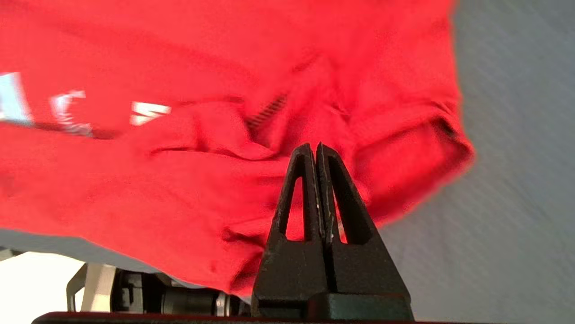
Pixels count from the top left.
### Tell me the distance from the camera to the bunched cloth seen at (215, 134).
Looks like 20.3 cm.

### In this picture, how far from the camera is the point at (462, 247)?
Its depth is about 21.0 cm.

### Compute the depth of the point at (499, 212) in camera coordinates.
The point at (499, 212) sits about 20.5 cm away.

